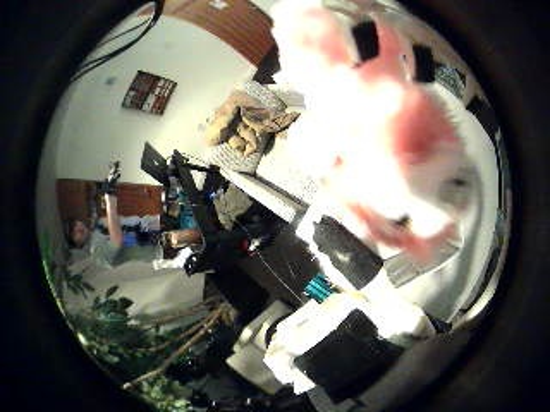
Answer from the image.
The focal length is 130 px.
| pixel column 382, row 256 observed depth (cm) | 27 |
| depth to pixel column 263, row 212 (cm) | 122 |
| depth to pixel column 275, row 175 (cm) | 88 |
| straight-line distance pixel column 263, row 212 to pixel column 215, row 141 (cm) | 74 |
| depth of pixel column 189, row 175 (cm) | 88 |
